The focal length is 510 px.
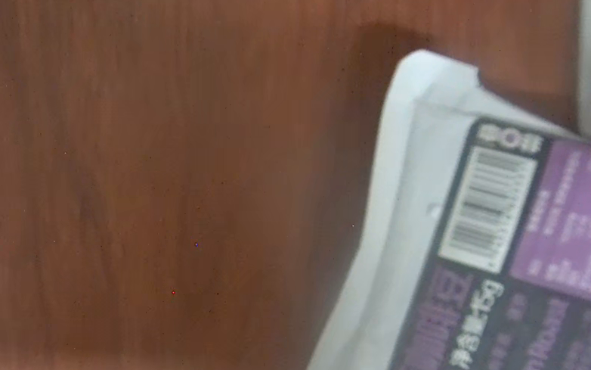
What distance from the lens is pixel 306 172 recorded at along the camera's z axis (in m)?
0.123

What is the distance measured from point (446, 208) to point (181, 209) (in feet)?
0.182

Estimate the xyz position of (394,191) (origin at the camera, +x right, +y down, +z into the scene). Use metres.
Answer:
(0.019, 0.002, 0.114)

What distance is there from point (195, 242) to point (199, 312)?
1.6 centimetres

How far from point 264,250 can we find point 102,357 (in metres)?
0.047

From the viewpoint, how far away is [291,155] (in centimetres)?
12.2

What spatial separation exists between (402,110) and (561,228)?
0.037 m

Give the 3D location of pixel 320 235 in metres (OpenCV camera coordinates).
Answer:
(0.005, 0.011, 0.124)

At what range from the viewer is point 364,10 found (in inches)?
4.88

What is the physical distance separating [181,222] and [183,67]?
0.033 meters

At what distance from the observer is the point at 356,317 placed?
114mm

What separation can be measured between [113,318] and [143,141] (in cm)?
4.1

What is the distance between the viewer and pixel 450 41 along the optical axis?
12.8cm

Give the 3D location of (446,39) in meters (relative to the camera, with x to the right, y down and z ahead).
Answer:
(0.031, -0.029, 0.127)

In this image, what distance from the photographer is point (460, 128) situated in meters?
0.115

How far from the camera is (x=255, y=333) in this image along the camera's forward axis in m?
0.122

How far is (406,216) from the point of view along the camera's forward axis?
0.373 feet

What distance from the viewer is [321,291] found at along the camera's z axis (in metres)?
0.125
